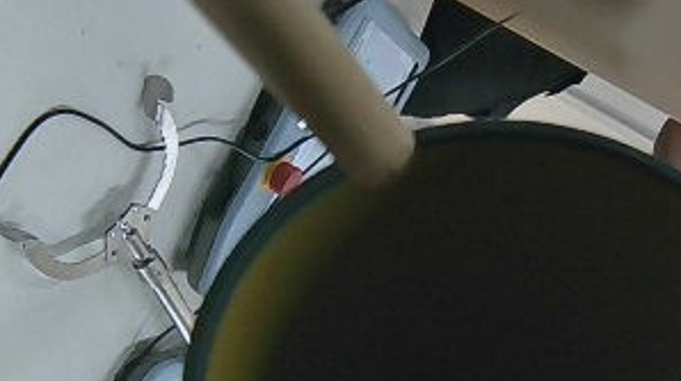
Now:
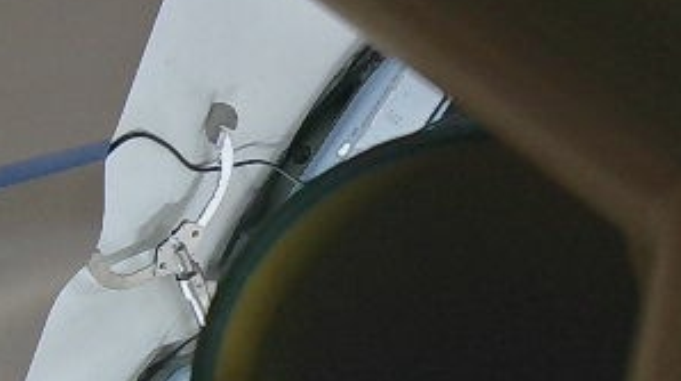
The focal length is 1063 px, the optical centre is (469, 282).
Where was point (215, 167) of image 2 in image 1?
[160, 146]
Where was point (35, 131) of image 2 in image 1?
out of view
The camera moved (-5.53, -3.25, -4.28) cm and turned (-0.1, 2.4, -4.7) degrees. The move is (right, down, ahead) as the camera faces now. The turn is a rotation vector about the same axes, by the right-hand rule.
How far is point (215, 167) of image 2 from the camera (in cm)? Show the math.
Same point in image 1: (160, 146)
Lens distortion: small
With the camera's turn undone = (160, 146) rotated by (0.1, -2.4, 4.7) degrees = (124, 115)
Shift in x = 124 - 215 = -91 px
Pixels from centre = 124 - 469 = -345 px
Depth = (focal length · move right - pixels from centre · move ahead) / shift = (1063 · (-5.53) - (-345) · (-4.28)) / (-91) = (-5878.39 - 1476.6) / (-91) = -7354.99 / (-91) = 80.8 cm
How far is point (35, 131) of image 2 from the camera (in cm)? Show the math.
Same point in image 1: out of view, so can't triangulate
Depth by eye ≈ 41.8 cm
